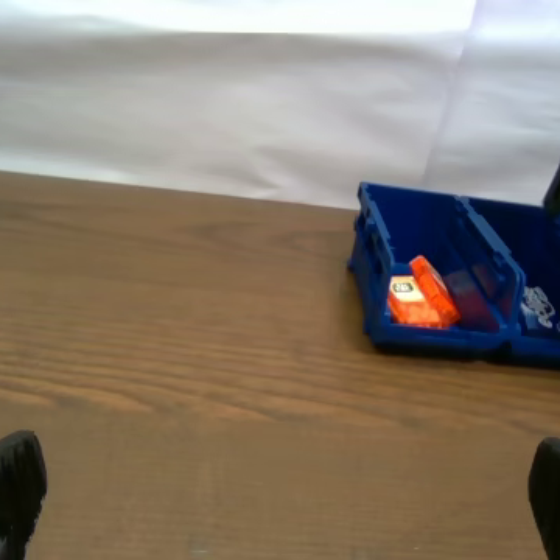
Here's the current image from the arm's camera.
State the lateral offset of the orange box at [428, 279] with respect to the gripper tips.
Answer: 11.1 centimetres to the right.
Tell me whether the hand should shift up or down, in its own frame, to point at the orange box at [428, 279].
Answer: Down.
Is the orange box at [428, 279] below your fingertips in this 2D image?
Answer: No.
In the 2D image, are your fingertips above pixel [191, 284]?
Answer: No.
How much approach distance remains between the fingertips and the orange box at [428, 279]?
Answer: 33.2 centimetres.
